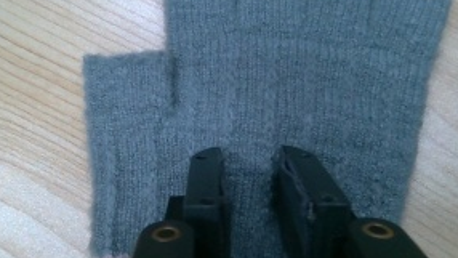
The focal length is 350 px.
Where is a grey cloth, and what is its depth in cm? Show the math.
Position in the image: (292, 64)
Opposite edges: (86, 99), (420, 122)
Size in the image = √((420 - 86)² + (122 - 99)²) = 335 px
True size ≈ 11.4 cm
Distance from the camera = focal length · true size / size in the image = 350 · 11.4 / 335 = 11.9 cm
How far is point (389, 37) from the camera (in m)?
0.117
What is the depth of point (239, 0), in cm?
12.3
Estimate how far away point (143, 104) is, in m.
0.121
